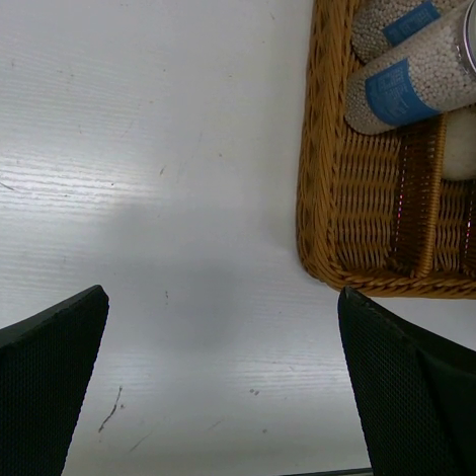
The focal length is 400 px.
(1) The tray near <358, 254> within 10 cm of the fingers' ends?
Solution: no
